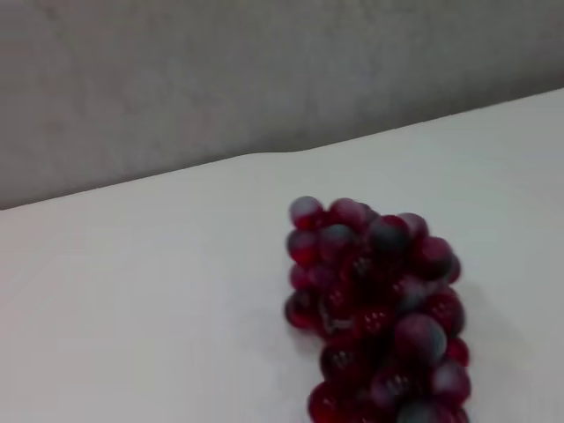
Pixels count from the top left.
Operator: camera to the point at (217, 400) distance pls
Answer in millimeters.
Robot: 267
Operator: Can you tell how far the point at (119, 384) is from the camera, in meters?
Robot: 0.288
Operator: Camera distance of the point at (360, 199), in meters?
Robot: 0.419
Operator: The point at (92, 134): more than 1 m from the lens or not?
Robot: No
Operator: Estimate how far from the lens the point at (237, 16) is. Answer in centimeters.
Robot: 46.8
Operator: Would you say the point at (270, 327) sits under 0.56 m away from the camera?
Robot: Yes
